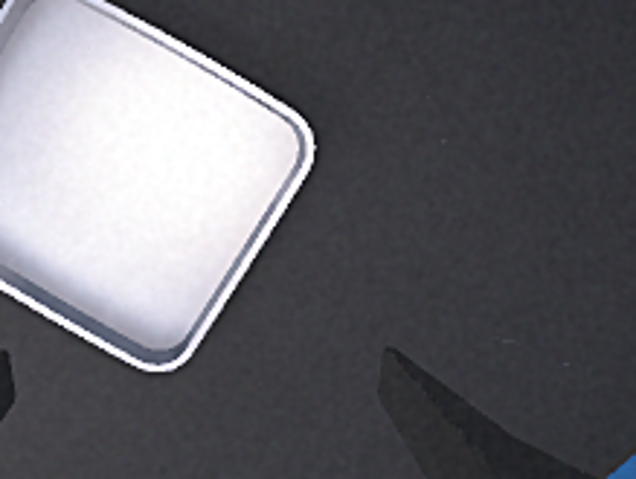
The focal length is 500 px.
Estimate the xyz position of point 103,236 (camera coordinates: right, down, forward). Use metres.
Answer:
(-0.093, -0.002, 0.205)

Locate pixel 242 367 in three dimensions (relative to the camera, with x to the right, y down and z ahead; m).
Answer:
(-0.035, 0.062, 0.235)

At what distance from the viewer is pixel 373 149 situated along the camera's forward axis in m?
0.229

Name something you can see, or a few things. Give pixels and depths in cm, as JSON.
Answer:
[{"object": "tray", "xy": [108, 172], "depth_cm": 20.0}]

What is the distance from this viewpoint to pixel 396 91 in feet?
0.742

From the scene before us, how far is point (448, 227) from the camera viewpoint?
24.6 cm

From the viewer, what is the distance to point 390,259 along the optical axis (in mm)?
241

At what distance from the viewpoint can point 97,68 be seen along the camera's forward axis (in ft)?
0.624

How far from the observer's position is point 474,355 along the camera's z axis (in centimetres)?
26.5

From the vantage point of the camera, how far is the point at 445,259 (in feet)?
0.815

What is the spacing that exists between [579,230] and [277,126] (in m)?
0.183

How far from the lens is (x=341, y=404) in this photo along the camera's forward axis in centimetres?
25.2
